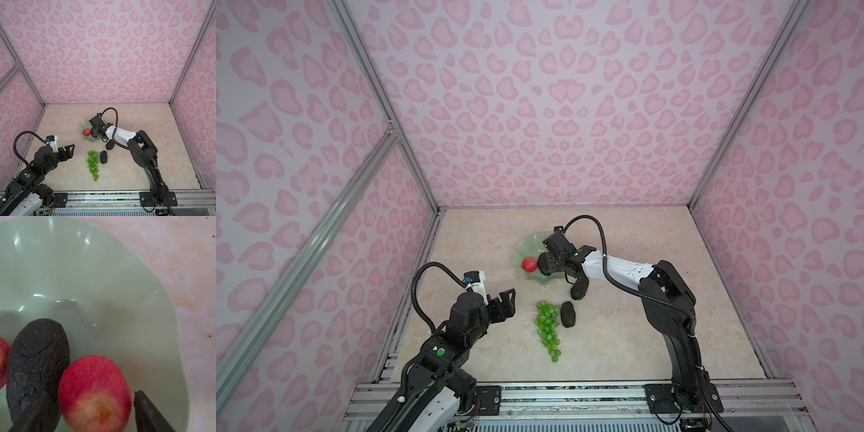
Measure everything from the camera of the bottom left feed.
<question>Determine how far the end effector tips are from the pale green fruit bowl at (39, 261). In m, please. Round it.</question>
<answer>Approx. 0.12 m</answer>
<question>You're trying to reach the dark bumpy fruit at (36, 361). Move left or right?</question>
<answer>Left</answer>
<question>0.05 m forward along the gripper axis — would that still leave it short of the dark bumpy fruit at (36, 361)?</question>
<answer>No</answer>
